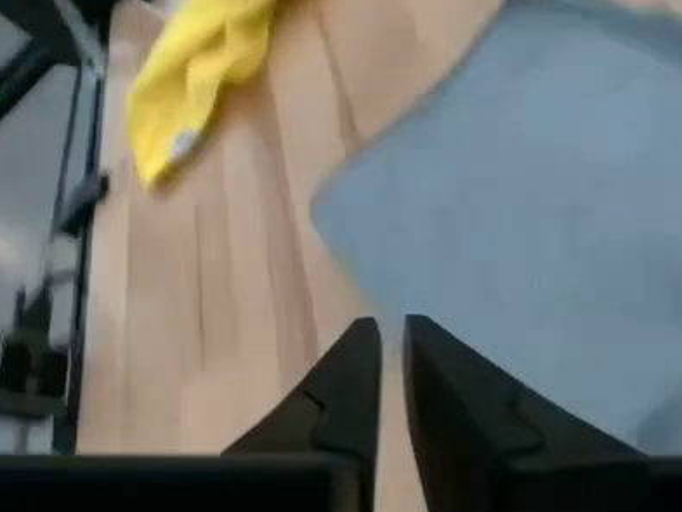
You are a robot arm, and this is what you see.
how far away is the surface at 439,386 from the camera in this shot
3.1 in
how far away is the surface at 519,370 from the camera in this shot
7.6 in
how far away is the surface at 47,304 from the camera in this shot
14.9 in
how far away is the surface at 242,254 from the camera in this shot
12.1 in
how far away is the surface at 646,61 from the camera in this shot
8.2 in
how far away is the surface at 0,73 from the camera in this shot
26.0 in
